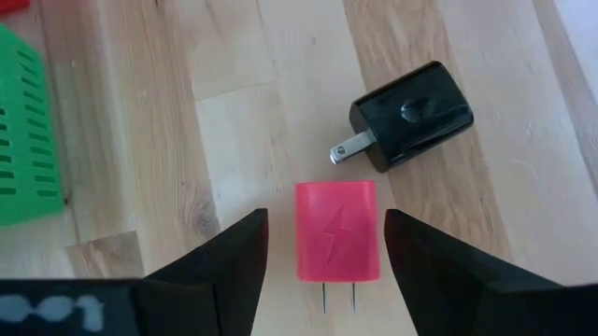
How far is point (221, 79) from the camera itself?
156 mm

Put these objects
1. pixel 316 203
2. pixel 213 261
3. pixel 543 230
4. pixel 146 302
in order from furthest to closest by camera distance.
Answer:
pixel 543 230 > pixel 316 203 > pixel 213 261 > pixel 146 302

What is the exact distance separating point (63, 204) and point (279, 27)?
0.145m

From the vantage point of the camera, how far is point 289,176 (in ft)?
0.493

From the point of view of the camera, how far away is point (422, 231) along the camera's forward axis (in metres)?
0.085

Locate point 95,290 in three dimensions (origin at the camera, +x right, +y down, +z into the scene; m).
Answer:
(-0.024, 0.014, 0.035)

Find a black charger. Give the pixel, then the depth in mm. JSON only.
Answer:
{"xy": [410, 114], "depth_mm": 118}

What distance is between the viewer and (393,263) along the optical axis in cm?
9.8

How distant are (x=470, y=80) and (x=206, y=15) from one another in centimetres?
13.8

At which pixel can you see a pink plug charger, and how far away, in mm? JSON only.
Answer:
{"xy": [338, 231], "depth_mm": 114}

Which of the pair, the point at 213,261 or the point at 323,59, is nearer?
the point at 213,261

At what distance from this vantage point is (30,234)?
0.511 ft

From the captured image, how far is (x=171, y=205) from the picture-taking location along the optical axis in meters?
0.153

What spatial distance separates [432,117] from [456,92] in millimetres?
14

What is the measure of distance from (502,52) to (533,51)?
0.049 ft

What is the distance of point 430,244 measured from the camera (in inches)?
3.03

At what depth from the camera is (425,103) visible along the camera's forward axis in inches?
4.62

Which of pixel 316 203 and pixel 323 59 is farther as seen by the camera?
pixel 323 59

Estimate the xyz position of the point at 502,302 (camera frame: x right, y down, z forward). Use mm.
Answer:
(35, 23, 53)
